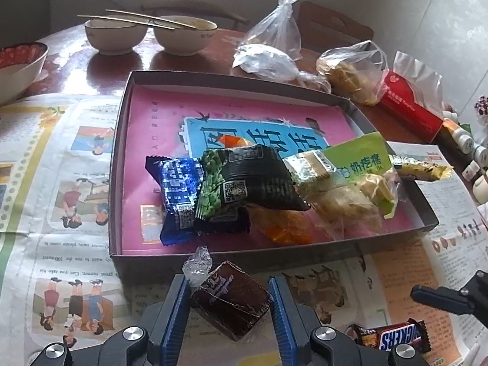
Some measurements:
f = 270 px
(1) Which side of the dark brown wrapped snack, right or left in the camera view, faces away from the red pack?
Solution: Left.
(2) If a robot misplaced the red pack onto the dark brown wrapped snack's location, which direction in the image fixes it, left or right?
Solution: Right.
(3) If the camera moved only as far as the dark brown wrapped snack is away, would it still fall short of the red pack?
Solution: Yes.
